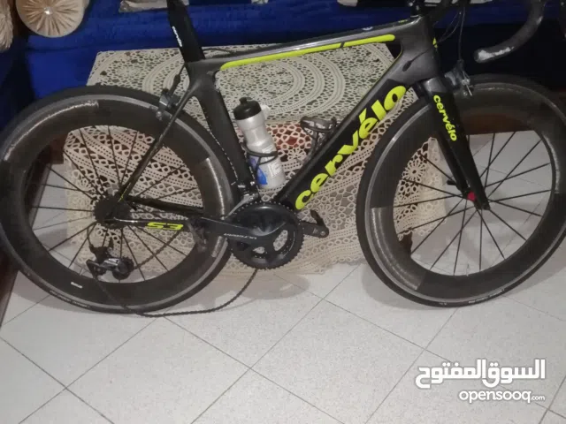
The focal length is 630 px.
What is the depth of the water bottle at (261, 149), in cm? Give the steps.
Endpoints: (247, 97), (269, 190)
True size ≈ 24.8 cm
Size in the image = sqrt((269 - 247)^2 + (190 - 97)^2) = 96 px
Depth = focal length * true size / size in the image = 630 * 24.8 / 96 = 162.8 cm
